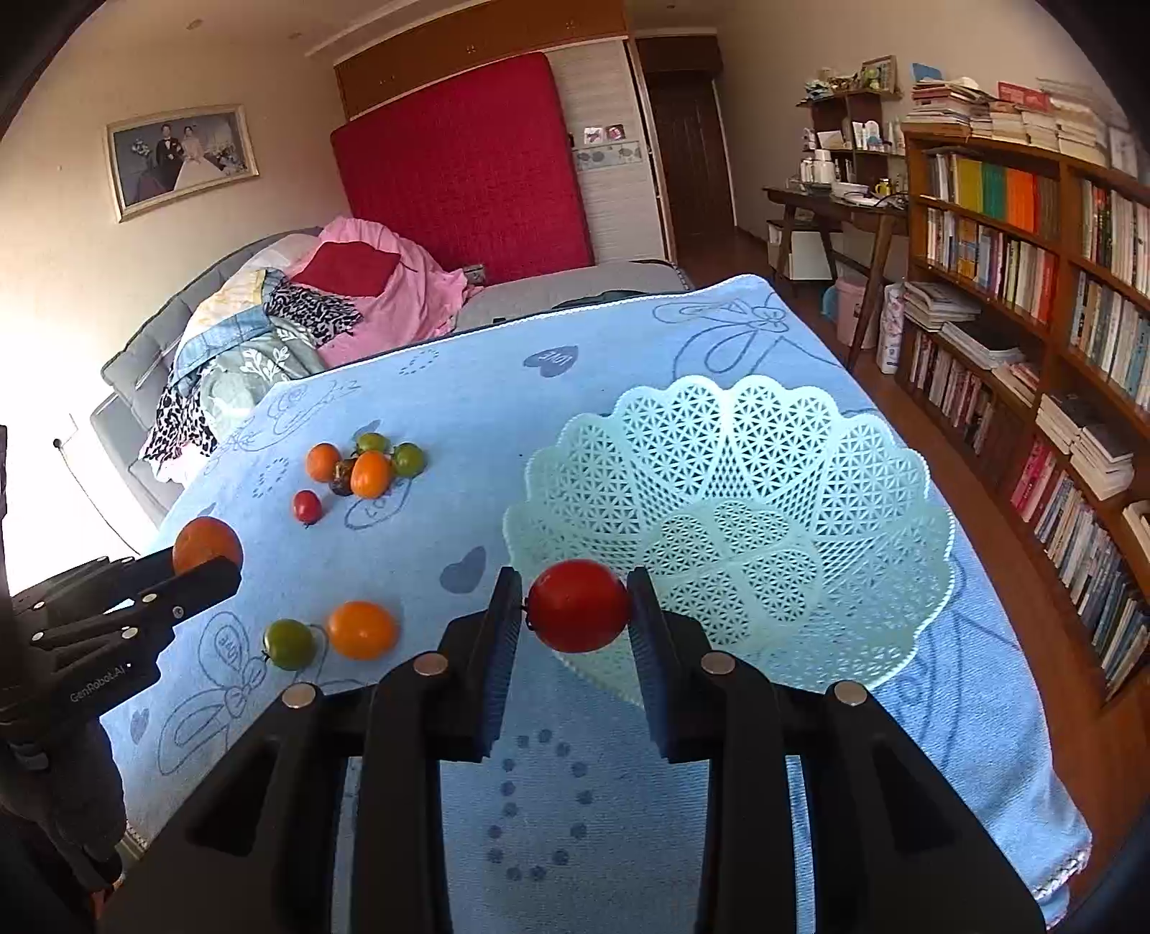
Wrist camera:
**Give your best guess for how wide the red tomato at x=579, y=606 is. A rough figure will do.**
3 cm

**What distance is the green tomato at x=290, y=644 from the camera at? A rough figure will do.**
22 cm

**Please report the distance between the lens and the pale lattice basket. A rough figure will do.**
25 cm

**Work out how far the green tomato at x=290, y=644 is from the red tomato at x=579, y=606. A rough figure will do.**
23 cm

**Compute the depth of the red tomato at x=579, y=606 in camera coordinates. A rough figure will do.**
11 cm

